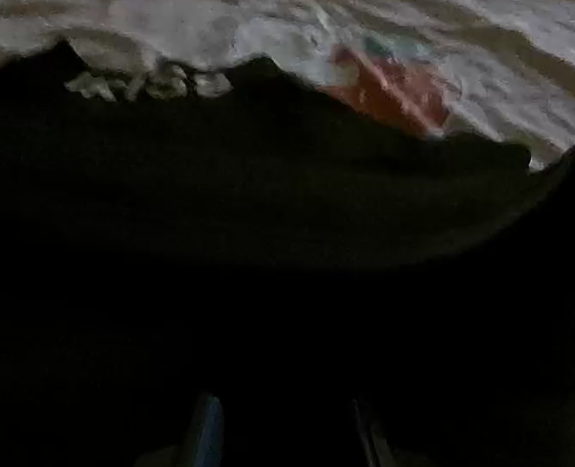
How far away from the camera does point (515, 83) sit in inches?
10.84

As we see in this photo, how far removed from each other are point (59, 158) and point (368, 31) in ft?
0.692

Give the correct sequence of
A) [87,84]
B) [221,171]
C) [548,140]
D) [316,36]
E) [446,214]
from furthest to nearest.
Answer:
[316,36] > [87,84] > [548,140] > [221,171] > [446,214]

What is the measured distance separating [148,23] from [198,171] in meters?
0.198

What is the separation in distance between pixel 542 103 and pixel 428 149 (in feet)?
0.315

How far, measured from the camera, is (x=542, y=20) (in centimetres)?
33.3

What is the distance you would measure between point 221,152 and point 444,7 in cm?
22.7

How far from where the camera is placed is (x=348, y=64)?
0.959 feet

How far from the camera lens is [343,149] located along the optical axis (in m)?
0.223

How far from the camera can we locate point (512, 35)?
0.309m

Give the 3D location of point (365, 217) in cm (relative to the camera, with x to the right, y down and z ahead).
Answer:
(2.7, -0.6, 18.1)

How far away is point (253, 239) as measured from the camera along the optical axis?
0.569 feet

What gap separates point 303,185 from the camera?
195 mm

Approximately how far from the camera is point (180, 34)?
335 mm

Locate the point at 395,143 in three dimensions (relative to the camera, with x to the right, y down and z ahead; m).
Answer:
(0.047, -0.040, 0.227)

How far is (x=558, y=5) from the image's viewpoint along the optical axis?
1.166 ft

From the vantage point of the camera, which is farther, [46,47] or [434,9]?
[434,9]

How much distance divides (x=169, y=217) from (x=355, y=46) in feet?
0.606

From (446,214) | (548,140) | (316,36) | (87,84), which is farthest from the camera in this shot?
(316,36)

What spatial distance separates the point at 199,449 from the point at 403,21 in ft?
1.043

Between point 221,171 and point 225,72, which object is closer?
point 221,171

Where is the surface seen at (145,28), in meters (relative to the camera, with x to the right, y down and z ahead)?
(-0.097, -0.144, 0.341)

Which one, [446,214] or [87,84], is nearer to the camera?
[446,214]
